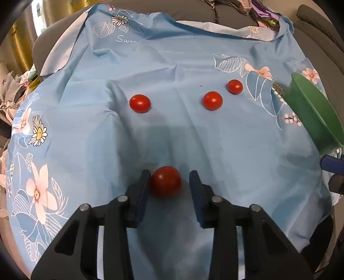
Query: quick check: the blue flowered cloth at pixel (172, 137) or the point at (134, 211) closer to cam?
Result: the point at (134, 211)
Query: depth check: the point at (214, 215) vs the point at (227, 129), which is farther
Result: the point at (227, 129)
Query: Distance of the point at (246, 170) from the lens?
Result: 14.3 cm
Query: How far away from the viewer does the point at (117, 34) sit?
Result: 29.8 cm
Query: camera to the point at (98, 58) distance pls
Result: 25.8 cm
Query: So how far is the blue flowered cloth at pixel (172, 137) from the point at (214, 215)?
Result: 10.9 cm
